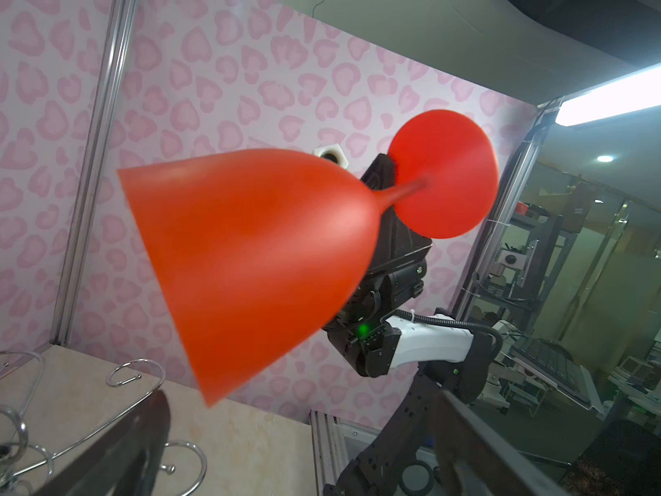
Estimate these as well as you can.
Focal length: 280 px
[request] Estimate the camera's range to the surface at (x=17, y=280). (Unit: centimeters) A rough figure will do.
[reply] 51 centimeters
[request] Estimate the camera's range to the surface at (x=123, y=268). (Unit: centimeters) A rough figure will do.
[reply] 69 centimeters
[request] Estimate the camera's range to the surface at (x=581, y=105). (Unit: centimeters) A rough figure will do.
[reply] 65 centimeters
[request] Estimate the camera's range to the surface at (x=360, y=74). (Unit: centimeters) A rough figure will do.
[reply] 72 centimeters
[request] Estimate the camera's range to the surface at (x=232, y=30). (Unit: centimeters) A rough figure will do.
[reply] 65 centimeters
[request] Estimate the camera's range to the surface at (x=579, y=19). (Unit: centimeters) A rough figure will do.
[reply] 204 centimeters
